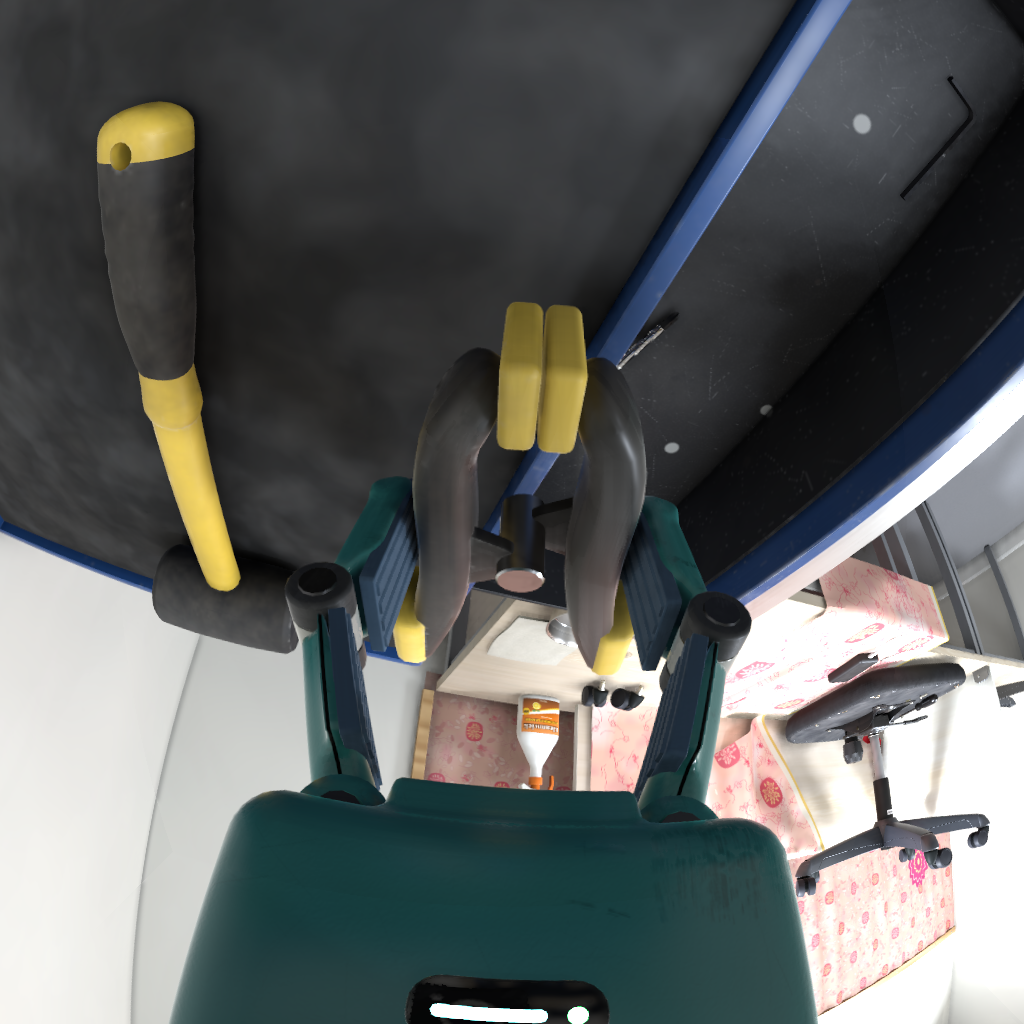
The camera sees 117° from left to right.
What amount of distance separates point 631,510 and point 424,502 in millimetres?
46

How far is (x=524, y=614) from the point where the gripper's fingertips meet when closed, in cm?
70.3

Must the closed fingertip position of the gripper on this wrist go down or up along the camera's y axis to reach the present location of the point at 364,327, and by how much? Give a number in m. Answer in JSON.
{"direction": "up", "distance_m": 0.076}

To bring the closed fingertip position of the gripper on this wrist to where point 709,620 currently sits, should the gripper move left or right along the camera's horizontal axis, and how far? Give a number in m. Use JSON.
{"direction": "right", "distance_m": 0.038}

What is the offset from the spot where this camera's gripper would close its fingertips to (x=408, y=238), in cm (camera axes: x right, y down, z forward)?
(-3.5, -9.5, 0.3)

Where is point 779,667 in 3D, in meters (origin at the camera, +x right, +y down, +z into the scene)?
(0.615, 0.358, 1.005)

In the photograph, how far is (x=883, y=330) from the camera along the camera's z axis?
267mm

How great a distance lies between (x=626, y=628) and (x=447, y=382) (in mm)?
108

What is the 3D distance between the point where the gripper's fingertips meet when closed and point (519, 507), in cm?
1.1

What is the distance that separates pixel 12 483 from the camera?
0.261 metres

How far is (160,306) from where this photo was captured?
12.9cm

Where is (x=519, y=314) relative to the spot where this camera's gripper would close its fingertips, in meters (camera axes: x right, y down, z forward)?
(-0.001, -0.046, -0.048)

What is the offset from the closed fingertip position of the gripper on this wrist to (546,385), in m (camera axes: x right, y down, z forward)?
(0.003, -0.030, -0.055)

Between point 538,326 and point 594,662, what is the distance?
0.138 meters

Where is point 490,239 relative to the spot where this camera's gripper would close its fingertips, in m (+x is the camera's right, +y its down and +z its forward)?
(-0.009, -0.093, 0.003)

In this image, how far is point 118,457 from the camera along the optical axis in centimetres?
23.1

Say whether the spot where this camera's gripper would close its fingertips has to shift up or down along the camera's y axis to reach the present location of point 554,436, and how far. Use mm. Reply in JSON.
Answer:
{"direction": "up", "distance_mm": 23}

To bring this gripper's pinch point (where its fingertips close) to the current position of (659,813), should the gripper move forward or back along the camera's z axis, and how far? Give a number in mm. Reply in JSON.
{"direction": "back", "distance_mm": 75}

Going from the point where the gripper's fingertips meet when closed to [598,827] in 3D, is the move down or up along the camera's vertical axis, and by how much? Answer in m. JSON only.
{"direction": "down", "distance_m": 0.028}

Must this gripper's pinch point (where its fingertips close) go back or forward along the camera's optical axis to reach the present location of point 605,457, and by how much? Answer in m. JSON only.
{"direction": "back", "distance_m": 0.041}
